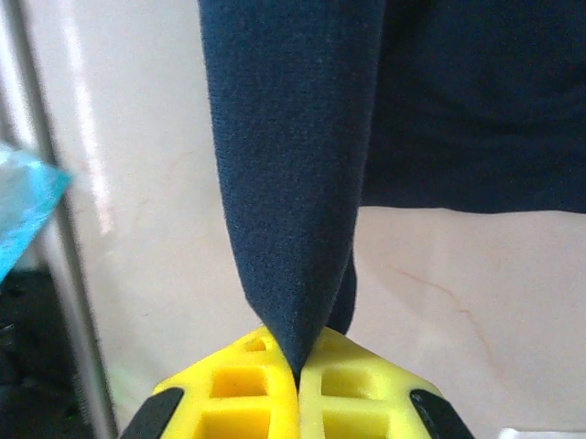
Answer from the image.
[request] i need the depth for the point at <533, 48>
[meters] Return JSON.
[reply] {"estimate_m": 0.236}
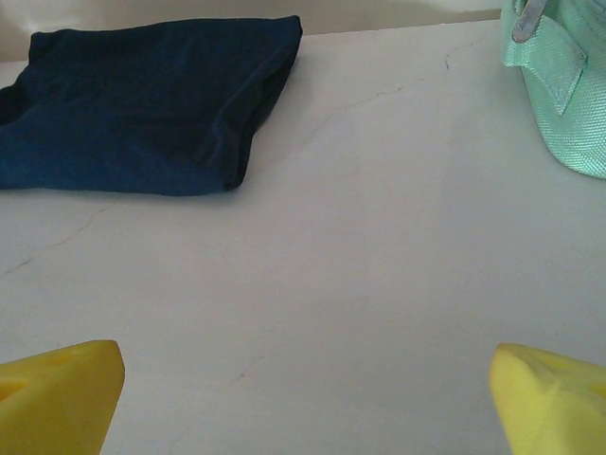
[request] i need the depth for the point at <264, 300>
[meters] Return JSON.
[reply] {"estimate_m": 0.194}
